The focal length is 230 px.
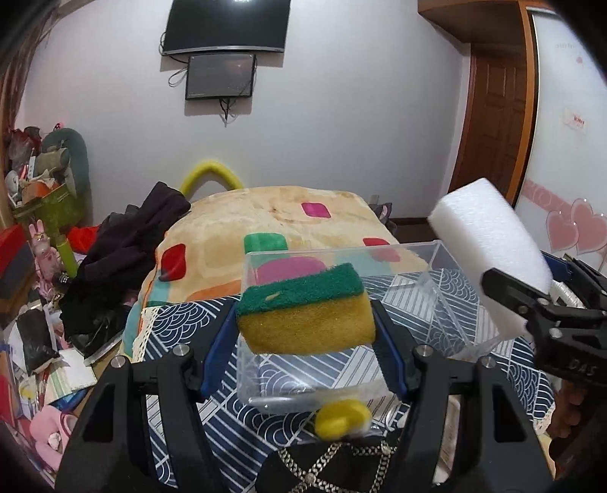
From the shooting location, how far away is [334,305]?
0.321 ft

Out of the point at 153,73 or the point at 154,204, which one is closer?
the point at 154,204

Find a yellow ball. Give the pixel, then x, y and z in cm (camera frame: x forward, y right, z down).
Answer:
(342, 417), at (14.2, 2.9, 13.3)

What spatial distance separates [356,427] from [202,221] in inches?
22.50

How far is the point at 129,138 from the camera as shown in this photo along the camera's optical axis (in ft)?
3.397

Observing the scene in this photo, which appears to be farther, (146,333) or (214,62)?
(214,62)

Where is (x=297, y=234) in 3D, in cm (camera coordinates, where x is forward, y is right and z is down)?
(60.5, -1.8, -2.6)

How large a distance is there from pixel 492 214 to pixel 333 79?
60.91 inches

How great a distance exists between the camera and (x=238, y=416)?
6.61 inches

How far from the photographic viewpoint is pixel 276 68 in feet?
3.671

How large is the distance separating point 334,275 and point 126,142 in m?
1.605

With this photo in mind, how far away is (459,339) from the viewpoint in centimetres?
22.2

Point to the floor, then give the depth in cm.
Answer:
(417, 231), 205.7 cm

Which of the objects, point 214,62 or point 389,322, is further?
point 214,62

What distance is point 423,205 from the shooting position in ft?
6.906

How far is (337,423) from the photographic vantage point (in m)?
0.139

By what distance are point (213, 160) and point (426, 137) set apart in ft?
5.648

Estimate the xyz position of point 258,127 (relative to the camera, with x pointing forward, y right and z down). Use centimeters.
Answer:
(130.2, -28.5, -73.2)

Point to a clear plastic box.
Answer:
[429,288]

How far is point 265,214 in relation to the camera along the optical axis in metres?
0.666
